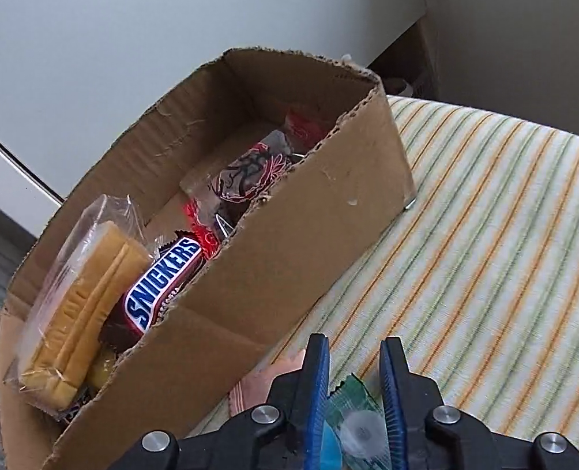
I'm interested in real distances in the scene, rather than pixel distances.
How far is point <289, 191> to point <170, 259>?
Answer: approx. 0.077 m
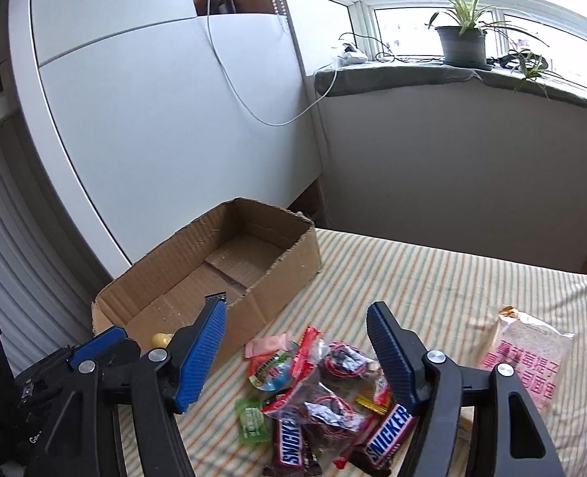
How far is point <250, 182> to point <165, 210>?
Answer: approx. 0.217 m
